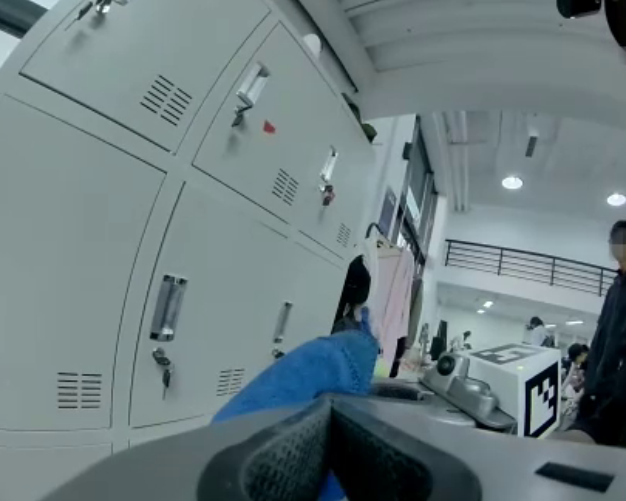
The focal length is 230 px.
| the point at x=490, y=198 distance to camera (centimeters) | 478.9 |
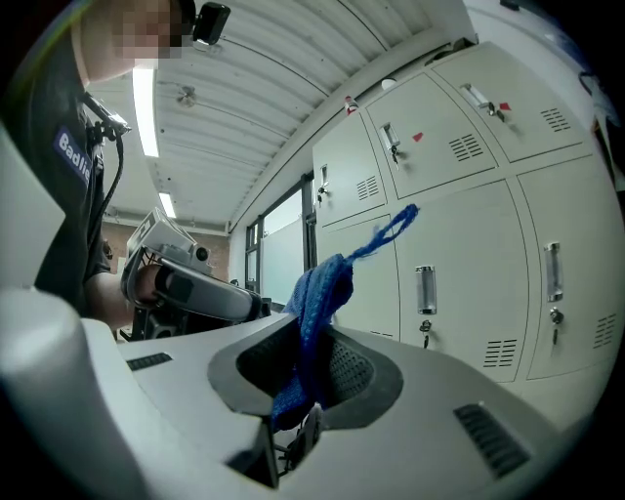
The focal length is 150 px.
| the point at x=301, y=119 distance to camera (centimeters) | 139.6 |
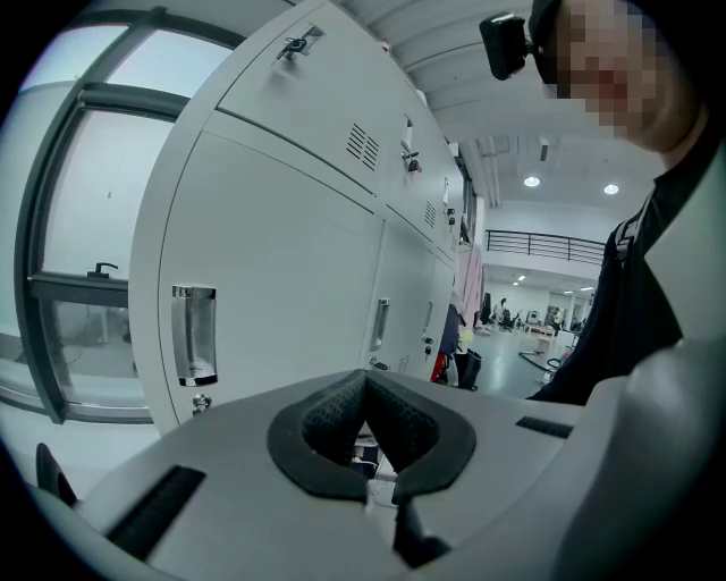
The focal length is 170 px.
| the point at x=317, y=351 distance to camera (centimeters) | 23.9 |
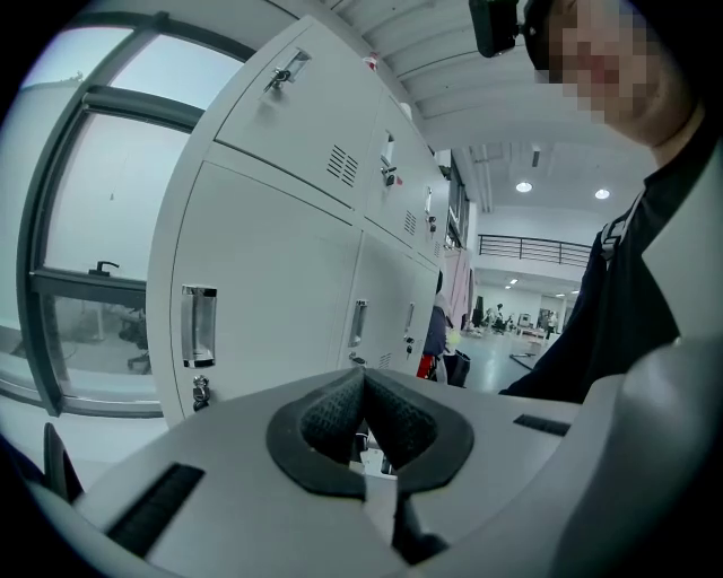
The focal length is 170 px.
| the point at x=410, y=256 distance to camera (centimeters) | 53.4 |
